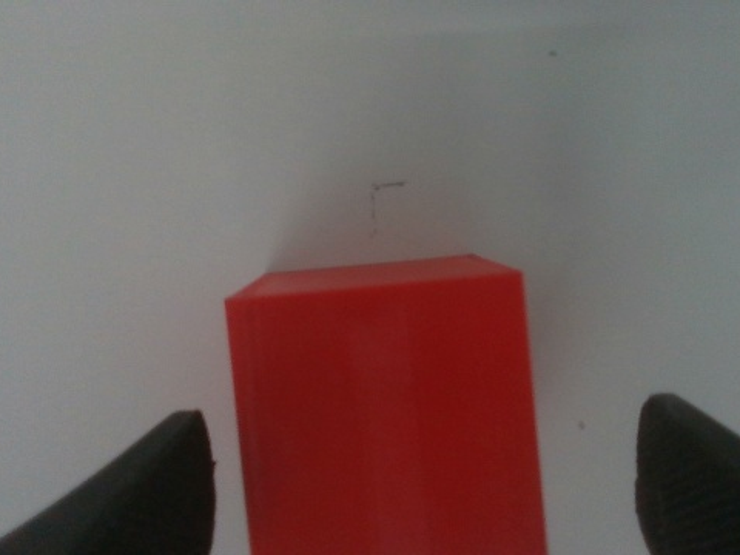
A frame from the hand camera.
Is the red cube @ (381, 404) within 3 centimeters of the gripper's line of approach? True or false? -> True
